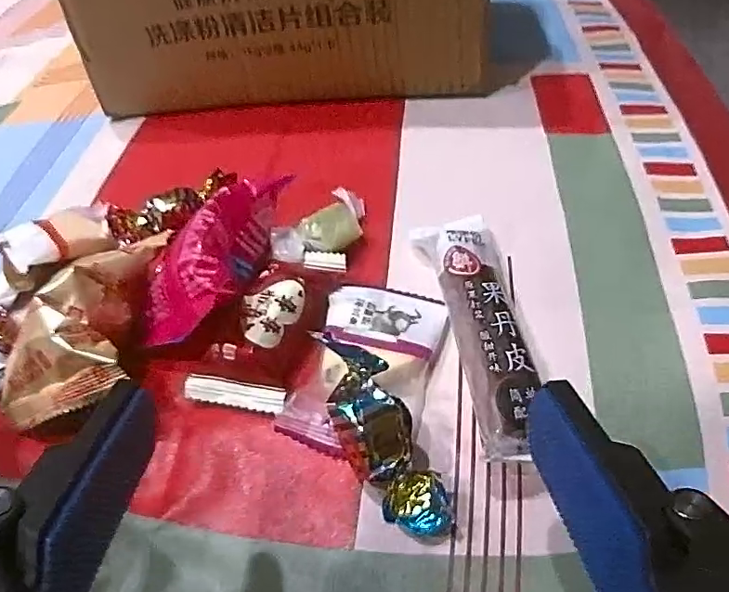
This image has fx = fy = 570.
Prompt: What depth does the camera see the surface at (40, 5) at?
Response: 563 mm

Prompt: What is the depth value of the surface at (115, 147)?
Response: 303 mm

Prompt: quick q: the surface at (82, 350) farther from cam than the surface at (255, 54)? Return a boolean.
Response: false

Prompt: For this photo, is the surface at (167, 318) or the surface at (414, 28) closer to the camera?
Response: the surface at (167, 318)

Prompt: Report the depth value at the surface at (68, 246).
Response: 226 mm

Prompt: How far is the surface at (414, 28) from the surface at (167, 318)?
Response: 181 mm

